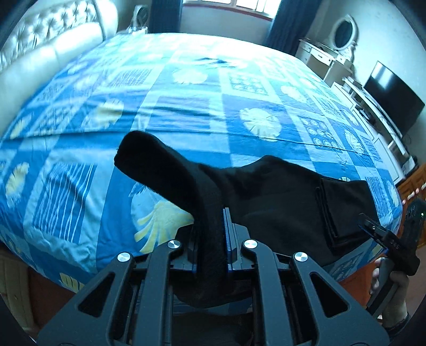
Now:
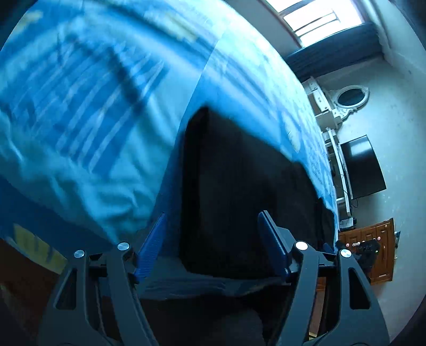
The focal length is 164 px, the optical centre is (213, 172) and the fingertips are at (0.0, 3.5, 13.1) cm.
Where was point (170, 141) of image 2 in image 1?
[98, 217]
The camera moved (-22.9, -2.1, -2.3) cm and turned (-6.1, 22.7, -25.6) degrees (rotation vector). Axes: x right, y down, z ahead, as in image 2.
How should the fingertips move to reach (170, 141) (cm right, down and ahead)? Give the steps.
Same point in image 1: (98, 217)
Lens distortion: too large to triangulate
Estimated depth: about 15.3 cm
Right of the camera: about -4.2 cm
Down from the camera: about -3.0 cm
From the fingertips = (right, down, depth) - fingertips = (-4.2, -3.0, 15.3) - (0.0, 3.5, 13.1) = (-4.2, -6.5, 2.2) cm
Would the fingertips close on that exact spot? no
